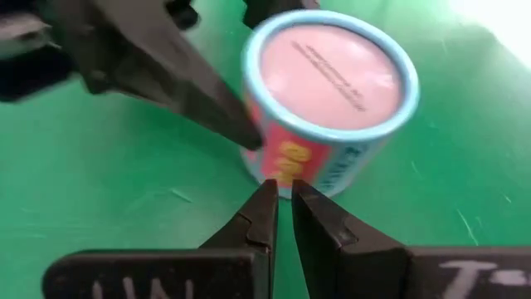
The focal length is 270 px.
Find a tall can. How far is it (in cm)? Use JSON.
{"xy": [330, 79], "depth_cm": 10.7}
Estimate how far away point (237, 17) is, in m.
0.236
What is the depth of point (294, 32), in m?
0.118
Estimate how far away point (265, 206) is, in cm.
8.0
